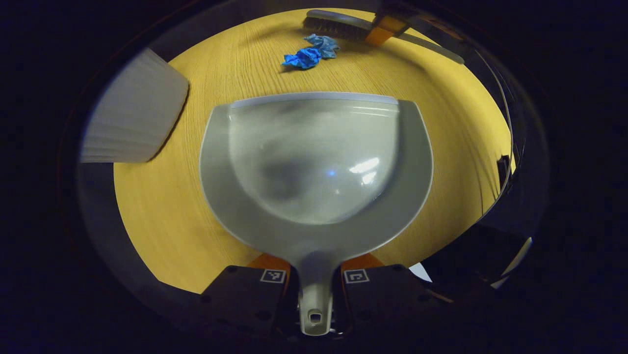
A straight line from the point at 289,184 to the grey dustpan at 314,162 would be 1.2 in long.
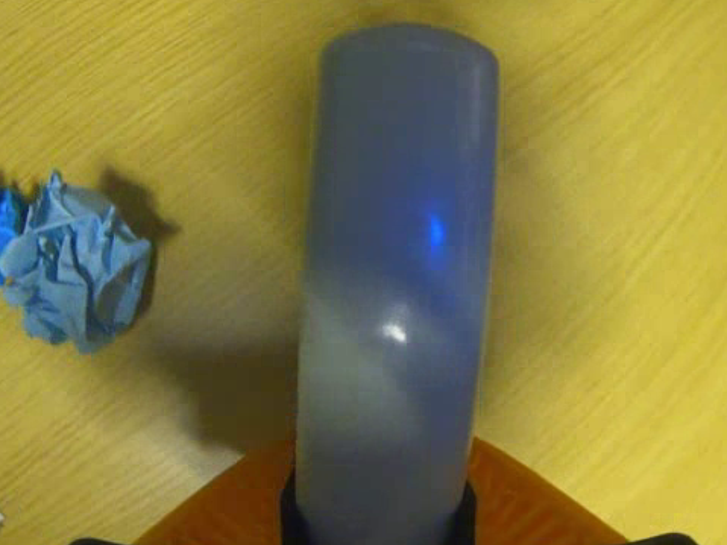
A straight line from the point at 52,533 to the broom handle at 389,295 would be 6.8 in long.
